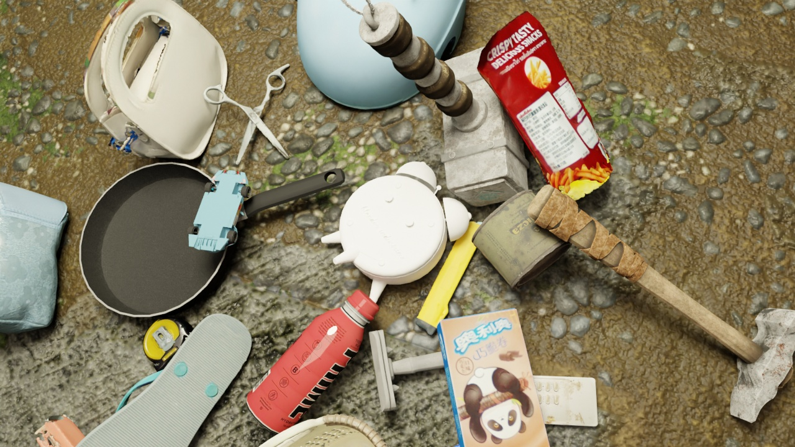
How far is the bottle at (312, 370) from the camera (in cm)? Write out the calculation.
Edges: (368, 297), (259, 421)
Real size across the line of sight ≈ 18.7 cm
Size in the image = sqrt((368 - 259)^2 + (421 - 297)^2) = 165 px
Focal length ≈ 570 px
Depth = focal length * real size / size in the image = 570 * 18.7 / 165 = 64.6 cm
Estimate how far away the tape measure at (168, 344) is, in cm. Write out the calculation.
Edges: (188, 323), (154, 368)
Real size across the line of sight ≈ 6.9 cm
Size in the image = sqrt((188 - 154)^2 + (368 - 323)^2) = 56 px
Depth = focal length * real size / size in the image = 570 * 6.9 / 56 = 70.2 cm
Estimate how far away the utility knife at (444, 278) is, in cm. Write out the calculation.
Edges: (479, 222), (424, 330)
Real size across the line of sight ≈ 14.4 cm
Size in the image = sqrt((479 - 424)^2 + (330 - 222)^2) = 121 px
Depth = focal length * real size / size in the image = 570 * 14.4 / 121 = 67.8 cm
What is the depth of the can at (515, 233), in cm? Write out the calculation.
Edges: (472, 241), (534, 194)
Real size across the line of sight ≈ 8.8 cm
Size in the image = sqrt((534 - 472)^2 + (241 - 194)^2) = 78 px
Depth = focal length * real size / size in the image = 570 * 8.8 / 78 = 64.3 cm
